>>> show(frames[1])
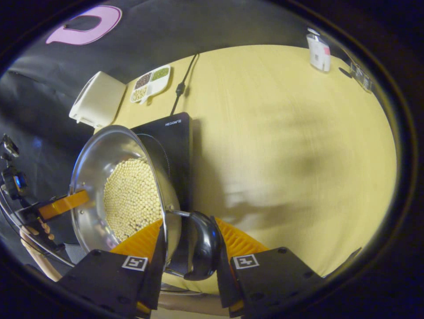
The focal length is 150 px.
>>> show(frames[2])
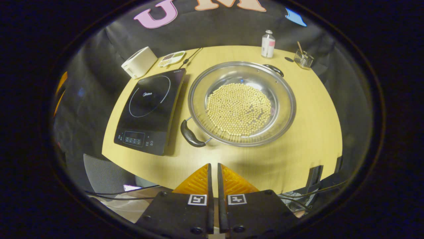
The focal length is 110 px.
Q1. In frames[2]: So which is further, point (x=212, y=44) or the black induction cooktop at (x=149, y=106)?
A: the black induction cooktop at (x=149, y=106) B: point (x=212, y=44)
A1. B

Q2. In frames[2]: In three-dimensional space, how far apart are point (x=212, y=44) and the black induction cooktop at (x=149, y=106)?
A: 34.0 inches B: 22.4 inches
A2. B

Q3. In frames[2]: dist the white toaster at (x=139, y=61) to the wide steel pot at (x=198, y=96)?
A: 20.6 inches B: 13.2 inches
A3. A

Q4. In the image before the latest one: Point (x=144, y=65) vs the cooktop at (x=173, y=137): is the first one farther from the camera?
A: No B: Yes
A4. B

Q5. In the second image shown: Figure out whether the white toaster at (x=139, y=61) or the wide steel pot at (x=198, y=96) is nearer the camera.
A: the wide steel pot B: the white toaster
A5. A

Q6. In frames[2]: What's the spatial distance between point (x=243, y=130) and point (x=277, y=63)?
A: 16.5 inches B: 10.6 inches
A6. A

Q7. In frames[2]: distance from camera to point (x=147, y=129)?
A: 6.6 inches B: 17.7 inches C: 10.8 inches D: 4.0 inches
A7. C

